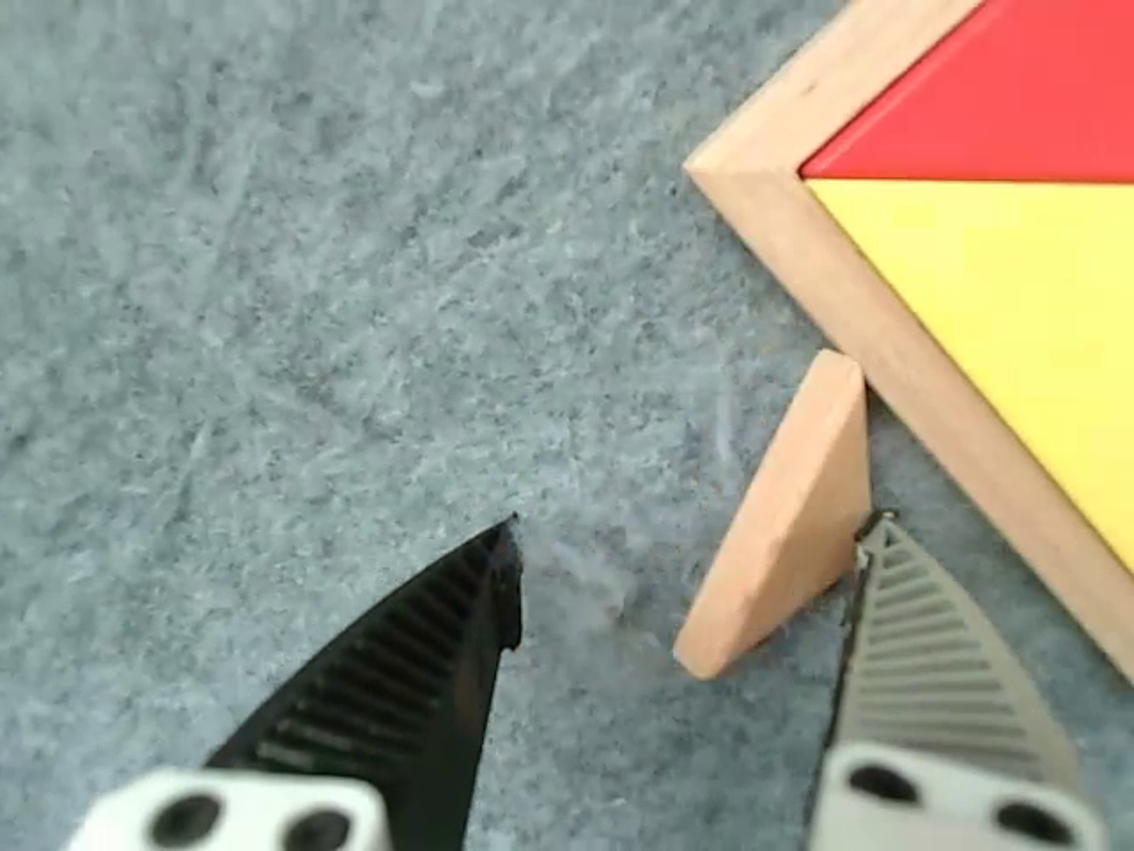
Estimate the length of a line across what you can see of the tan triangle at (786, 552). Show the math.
Actual size ~ 4.2 cm
Endpoints: (734, 660), (865, 392)
Size in pixels = sqrt((865 - 734)**2 + (660 - 392)**2) = 298 px
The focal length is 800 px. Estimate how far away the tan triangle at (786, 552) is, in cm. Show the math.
Distance = focal length * actual size / size in pixels = 800 * 4.2 / 298 = 11.3 cm
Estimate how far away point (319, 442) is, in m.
0.123
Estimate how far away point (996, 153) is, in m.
0.093
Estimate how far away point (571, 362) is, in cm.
11.6
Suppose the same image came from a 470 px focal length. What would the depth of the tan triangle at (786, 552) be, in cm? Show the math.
Distance = focal length * actual size / size in pixels = 470 * 4.2 / 298 = 6.6 cm
